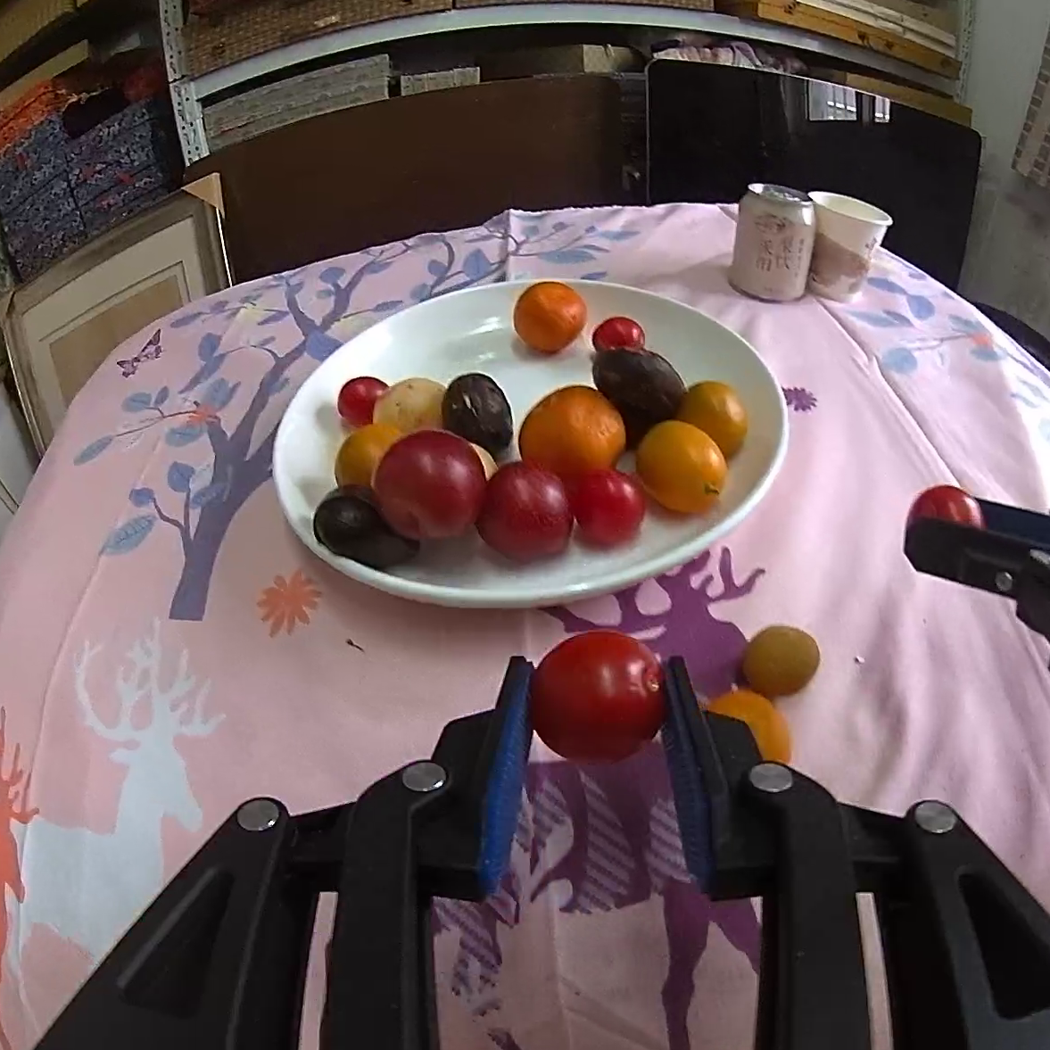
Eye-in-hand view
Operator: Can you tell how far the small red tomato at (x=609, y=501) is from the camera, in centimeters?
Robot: 21.1 cm.
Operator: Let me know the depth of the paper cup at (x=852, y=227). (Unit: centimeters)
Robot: 34.8 cm.
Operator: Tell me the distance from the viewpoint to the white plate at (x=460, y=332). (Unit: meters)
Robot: 0.331 m.
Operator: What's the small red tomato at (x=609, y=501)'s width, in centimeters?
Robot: 2.9 cm.
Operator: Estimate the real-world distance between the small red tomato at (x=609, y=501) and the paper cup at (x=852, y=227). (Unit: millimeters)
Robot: 334 mm.
